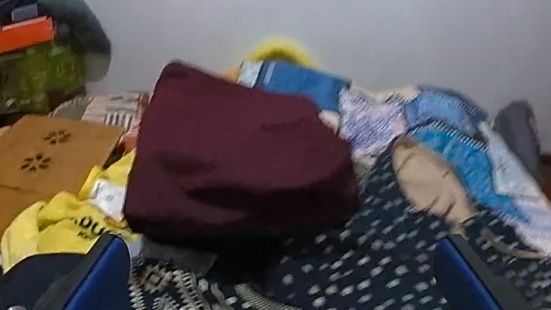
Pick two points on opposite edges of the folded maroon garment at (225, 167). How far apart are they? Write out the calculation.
Real size: about 28.9 cm
Opposite edges: (137, 143), (358, 204)
Size in the image = sqrt((358 - 137)^2 + (204 - 143)^2) = 229 px
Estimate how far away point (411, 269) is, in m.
0.40
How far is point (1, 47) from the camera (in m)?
1.15
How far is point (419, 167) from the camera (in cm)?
57.9
